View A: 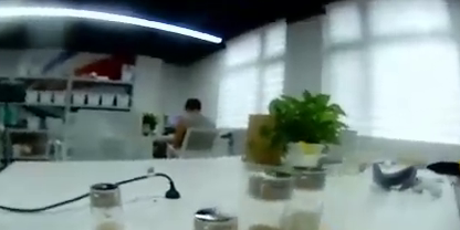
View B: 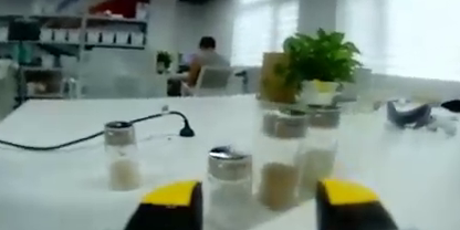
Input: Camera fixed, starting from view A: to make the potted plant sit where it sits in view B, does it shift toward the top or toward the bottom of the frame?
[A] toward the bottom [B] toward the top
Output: B
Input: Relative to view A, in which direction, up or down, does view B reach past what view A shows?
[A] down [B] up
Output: A
